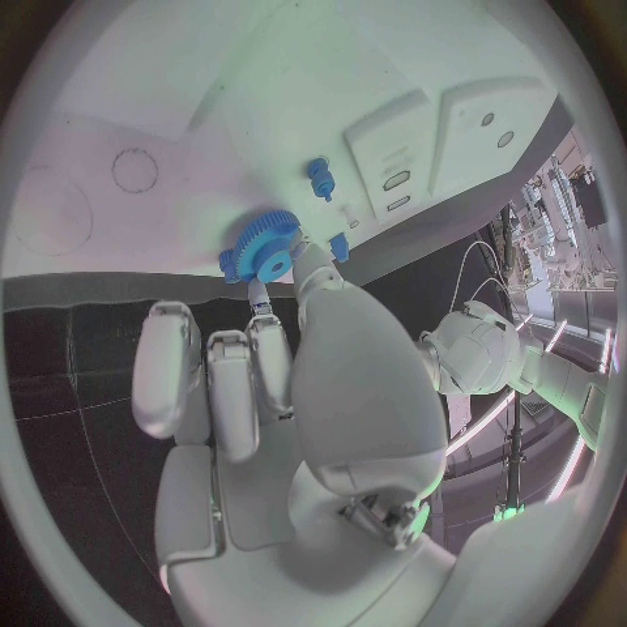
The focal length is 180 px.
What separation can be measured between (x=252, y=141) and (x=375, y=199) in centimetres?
10.8

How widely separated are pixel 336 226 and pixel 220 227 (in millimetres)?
116

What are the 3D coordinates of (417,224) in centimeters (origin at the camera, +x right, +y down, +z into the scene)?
(17.3, -11.2, 23.1)

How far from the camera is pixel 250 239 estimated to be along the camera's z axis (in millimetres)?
109

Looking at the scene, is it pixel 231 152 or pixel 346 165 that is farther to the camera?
pixel 346 165

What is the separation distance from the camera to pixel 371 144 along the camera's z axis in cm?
8.0

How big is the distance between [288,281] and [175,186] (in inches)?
8.61

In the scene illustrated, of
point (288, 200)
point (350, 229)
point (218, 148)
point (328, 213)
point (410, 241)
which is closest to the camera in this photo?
point (218, 148)

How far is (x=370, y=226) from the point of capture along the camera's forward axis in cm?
19.9

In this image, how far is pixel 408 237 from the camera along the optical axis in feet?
0.912

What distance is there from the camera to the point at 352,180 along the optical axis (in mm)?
116

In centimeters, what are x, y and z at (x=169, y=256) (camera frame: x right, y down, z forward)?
(-11.1, -3.6, 11.3)

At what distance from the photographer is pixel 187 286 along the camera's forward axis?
17.3 cm

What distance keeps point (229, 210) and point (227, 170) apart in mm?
30

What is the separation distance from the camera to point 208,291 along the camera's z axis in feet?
0.693

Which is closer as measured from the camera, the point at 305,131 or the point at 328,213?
the point at 305,131

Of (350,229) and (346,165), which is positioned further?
(350,229)

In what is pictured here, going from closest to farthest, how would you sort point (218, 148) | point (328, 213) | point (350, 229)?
point (218, 148), point (328, 213), point (350, 229)

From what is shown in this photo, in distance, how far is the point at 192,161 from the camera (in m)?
0.062

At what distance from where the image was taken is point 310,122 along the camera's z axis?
0.067 meters

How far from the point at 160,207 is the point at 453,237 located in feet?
2.005

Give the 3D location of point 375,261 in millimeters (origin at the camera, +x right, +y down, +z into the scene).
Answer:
(156, -93, 378)

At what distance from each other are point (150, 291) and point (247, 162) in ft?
0.521
